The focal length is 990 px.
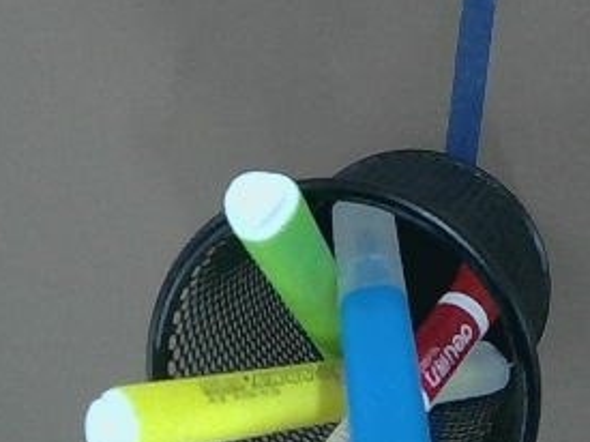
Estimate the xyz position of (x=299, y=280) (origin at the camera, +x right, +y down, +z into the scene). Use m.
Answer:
(0.001, 0.013, 0.224)

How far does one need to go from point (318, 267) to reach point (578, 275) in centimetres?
10.8

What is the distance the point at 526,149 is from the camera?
0.294m

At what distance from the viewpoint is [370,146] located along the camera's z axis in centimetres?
30.9

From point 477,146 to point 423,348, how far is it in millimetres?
71

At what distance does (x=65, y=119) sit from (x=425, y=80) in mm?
125

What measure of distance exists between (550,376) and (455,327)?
2.33 inches

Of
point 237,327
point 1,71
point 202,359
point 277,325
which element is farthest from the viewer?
point 1,71

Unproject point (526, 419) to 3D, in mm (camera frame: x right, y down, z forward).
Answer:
(49, 41, 212)

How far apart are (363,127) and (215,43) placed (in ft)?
0.183

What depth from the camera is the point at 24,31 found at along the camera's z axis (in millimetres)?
337

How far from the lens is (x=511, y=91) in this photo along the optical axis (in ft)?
0.959

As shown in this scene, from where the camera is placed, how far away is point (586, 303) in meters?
0.297

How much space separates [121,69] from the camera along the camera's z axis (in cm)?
32.9

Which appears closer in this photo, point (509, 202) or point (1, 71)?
point (509, 202)

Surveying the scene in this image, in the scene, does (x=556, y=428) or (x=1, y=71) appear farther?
(x=1, y=71)

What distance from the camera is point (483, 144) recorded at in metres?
0.298

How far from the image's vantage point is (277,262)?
217 millimetres

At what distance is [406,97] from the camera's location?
30.2 cm

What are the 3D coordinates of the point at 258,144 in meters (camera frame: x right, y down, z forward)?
(-0.012, -0.025, 0.319)

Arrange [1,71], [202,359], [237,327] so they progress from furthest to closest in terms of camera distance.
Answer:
[1,71] > [237,327] > [202,359]

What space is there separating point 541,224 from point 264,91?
9.6cm
